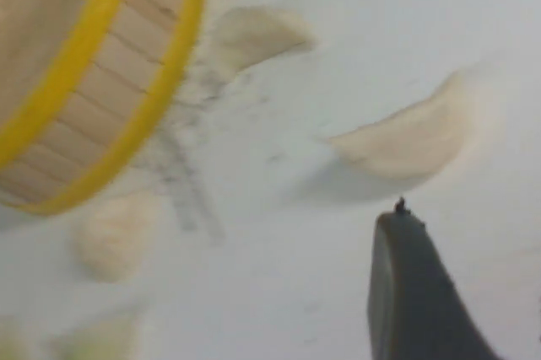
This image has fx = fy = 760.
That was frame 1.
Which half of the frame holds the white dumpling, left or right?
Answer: right
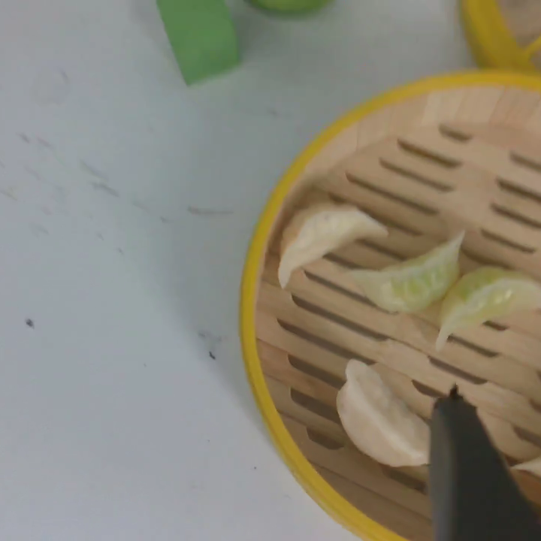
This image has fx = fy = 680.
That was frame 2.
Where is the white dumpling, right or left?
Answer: right
